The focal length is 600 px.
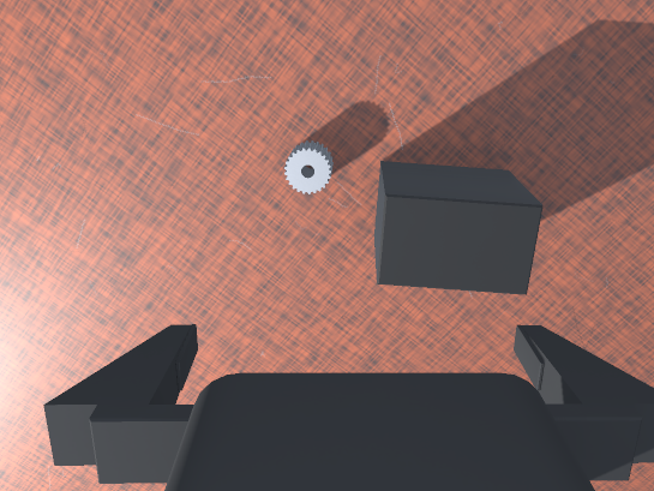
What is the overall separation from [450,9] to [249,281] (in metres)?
0.16

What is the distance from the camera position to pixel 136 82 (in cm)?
27.8

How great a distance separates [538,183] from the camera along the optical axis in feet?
0.93

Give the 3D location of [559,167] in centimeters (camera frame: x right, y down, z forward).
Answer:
(11.0, -3.7, 28.1)

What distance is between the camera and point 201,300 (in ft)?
1.04

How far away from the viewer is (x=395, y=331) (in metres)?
0.32

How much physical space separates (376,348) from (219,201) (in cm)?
11.3

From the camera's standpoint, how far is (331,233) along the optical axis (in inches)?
11.76

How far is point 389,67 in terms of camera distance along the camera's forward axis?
270 millimetres

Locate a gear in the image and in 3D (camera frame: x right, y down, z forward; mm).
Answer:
(306, 174), at (-9, -32, 275)

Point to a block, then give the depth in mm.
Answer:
[455,228], 232 mm

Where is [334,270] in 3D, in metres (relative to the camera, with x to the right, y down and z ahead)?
(0.004, 0.013, 0.306)

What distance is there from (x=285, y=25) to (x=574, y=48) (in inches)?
5.06

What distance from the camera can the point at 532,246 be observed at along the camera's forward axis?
0.23 metres

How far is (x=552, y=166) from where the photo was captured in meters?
0.28

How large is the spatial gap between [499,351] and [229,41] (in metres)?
0.20
